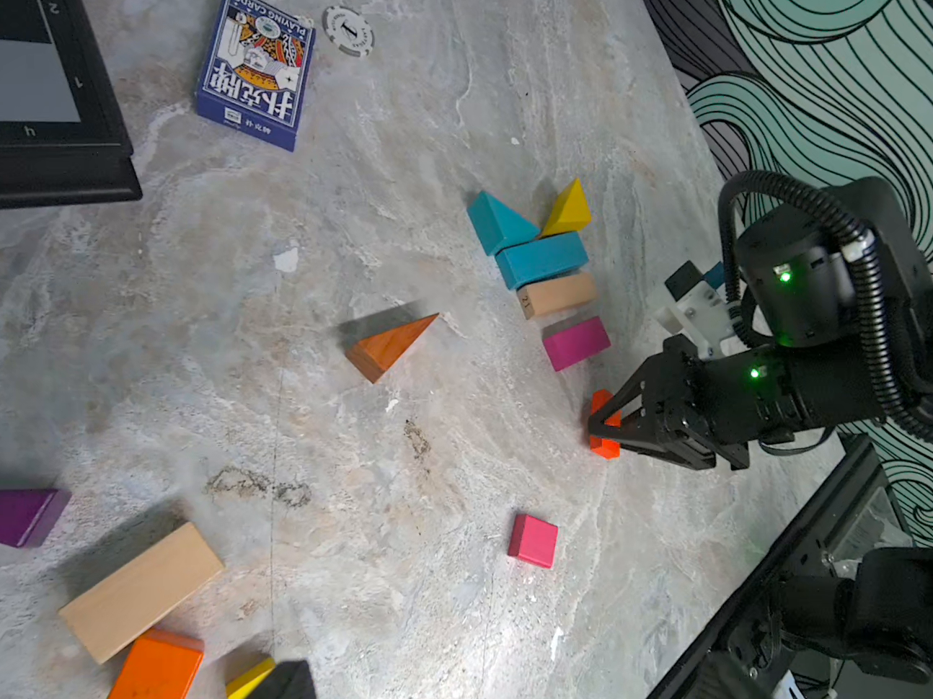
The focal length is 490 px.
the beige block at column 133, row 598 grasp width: 2.9 cm.
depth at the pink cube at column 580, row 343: 42.1 cm.
